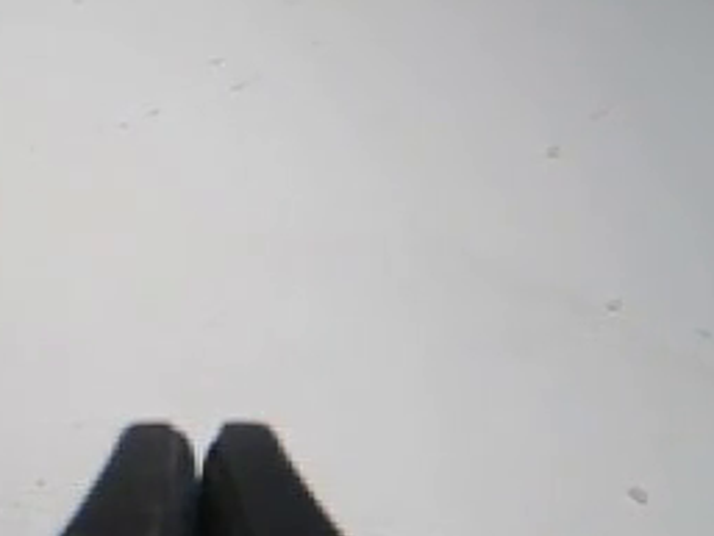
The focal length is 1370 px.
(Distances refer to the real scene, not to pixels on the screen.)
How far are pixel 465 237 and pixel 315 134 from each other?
7.9cm

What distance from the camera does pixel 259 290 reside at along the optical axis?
1.395 ft

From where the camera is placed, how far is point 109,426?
1.228 ft

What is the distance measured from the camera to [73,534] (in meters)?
0.094

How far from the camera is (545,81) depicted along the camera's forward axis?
534mm

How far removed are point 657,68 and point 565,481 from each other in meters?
0.230

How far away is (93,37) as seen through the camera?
55.4 centimetres

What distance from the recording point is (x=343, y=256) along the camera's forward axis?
17.38 inches

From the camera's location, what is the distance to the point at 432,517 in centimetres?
35.5

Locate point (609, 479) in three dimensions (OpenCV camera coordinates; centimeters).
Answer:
(6.4, 5.4, 37.0)

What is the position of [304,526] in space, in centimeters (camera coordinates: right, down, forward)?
(-0.4, 1.8, 9.6)

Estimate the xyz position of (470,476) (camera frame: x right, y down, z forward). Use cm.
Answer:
(2.9, 5.4, 36.7)

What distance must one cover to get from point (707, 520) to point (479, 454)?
0.188 feet

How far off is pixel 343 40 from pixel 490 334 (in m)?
0.189

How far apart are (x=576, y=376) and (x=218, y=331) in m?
0.103

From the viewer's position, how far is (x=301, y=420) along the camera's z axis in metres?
0.380

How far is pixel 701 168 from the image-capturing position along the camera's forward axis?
0.490 meters
